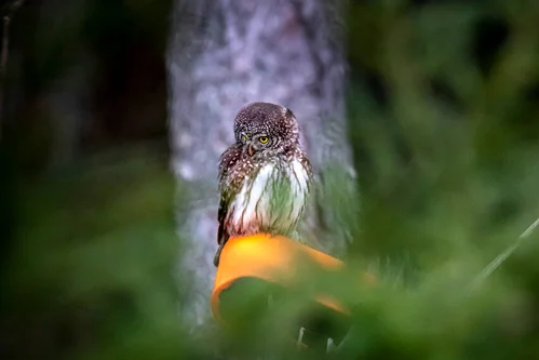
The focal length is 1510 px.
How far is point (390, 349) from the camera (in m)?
1.252
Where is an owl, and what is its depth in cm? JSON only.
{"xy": [261, 175], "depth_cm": 159.3}
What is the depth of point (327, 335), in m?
1.319
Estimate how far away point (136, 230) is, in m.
1.810
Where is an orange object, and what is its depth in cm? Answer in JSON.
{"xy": [268, 264], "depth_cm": 135.0}
